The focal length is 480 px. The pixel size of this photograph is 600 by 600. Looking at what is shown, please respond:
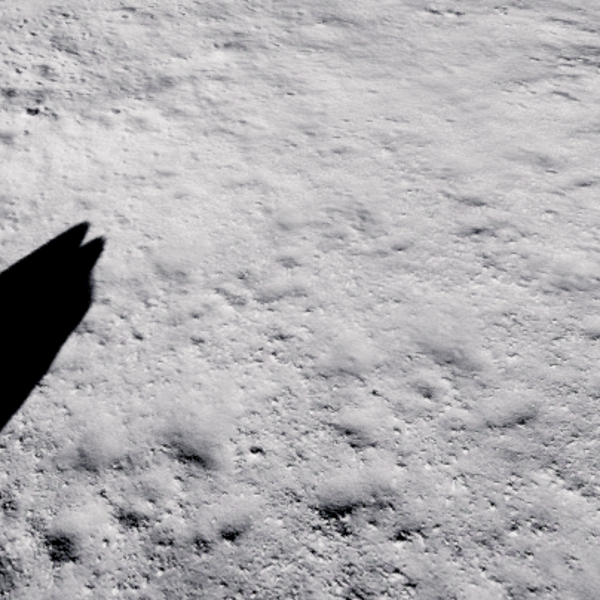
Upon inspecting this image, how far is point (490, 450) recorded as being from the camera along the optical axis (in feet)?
20.9

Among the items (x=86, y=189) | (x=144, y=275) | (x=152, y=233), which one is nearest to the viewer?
(x=144, y=275)

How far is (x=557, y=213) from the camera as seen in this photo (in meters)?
9.19

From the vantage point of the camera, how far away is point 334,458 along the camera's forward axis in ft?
22.4

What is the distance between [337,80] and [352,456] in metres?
12.1

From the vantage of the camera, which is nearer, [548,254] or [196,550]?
[196,550]

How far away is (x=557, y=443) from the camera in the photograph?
621 centimetres

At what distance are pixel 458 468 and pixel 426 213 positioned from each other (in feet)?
18.4

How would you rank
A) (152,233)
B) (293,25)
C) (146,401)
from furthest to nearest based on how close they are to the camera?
(293,25) > (152,233) > (146,401)

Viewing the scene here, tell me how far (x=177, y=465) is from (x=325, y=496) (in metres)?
2.29

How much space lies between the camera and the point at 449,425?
22.2ft

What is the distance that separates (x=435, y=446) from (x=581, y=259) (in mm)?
4576

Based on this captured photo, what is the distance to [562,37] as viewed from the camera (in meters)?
14.6

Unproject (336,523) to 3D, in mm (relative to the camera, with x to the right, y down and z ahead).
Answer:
(487, 2829, 6168)

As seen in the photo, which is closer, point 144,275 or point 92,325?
point 92,325

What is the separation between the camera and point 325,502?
6392 millimetres

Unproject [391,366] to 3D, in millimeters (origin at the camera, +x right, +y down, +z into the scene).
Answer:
(1497, 1053, 7636)

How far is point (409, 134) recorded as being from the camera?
1221 centimetres

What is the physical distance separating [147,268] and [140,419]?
3.74 meters

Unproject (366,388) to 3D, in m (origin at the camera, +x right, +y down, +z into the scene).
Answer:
(1.06, 1.37, 7.46)

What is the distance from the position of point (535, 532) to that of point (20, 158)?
49.8ft

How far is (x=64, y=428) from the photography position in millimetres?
8048
